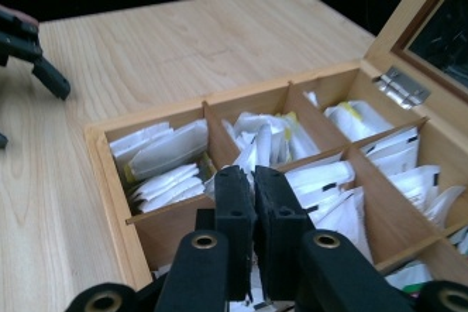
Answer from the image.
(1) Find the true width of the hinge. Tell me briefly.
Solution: It's about 1.9 cm across.
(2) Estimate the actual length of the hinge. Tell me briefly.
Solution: That's around 3.6 cm.
